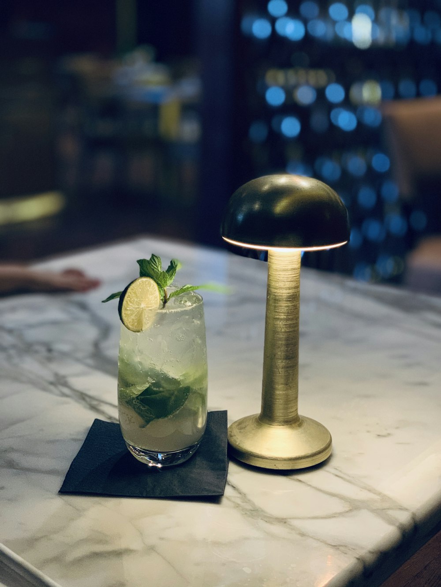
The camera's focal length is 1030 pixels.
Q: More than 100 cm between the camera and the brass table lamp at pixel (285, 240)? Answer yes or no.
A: No
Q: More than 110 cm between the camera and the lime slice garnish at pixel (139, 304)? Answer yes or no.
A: No
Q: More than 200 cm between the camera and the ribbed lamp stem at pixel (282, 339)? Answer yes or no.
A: No
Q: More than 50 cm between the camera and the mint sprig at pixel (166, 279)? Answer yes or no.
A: Yes
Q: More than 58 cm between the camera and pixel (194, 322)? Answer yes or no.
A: Yes
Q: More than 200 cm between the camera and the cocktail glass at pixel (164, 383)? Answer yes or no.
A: No
